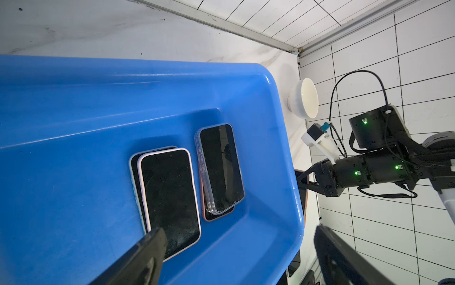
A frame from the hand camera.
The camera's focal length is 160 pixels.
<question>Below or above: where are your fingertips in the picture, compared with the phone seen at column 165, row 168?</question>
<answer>Below</answer>
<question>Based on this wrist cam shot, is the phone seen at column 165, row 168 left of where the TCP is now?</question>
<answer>Yes</answer>
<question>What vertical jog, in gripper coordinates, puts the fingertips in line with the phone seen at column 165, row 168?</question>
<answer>Down by 1.9 in</answer>
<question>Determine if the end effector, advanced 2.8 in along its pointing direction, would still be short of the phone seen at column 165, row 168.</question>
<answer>Yes</answer>
